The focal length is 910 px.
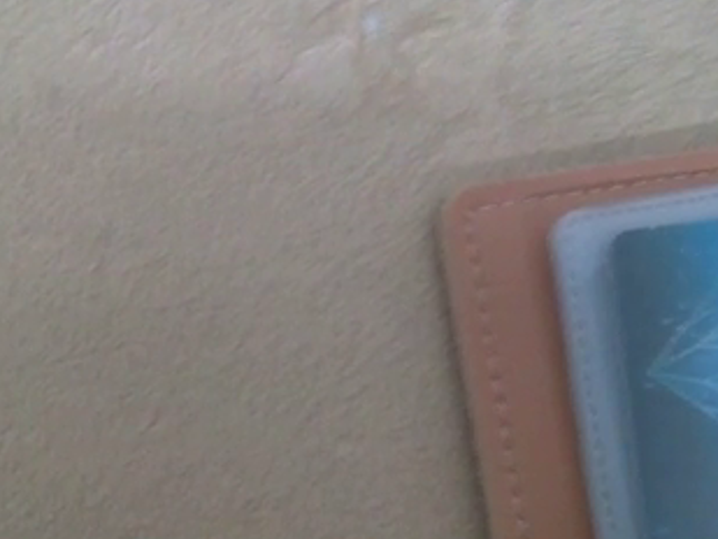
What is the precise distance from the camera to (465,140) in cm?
12.2

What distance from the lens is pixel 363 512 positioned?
0.116m

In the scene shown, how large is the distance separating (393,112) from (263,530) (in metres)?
0.056

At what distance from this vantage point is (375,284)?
11.8cm

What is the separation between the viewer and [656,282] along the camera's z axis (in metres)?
0.118

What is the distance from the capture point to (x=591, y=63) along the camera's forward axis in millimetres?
128

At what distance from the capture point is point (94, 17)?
0.110m

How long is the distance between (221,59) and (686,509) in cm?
8.2

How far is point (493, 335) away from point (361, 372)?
18 millimetres

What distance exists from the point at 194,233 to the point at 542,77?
5.2cm

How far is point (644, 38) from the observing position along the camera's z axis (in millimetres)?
130

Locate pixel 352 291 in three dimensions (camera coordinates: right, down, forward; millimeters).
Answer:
(-1, 3, 117)

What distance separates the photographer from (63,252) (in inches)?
4.25

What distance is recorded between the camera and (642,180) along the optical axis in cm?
12.9

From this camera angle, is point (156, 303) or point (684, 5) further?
point (684, 5)

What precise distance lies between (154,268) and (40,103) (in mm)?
24

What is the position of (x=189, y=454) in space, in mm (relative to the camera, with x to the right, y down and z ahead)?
(-21, 23, 111)

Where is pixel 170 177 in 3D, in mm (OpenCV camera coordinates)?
(-24, -11, 112)

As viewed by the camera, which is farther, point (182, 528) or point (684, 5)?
point (684, 5)

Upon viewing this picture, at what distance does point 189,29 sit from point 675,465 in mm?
82
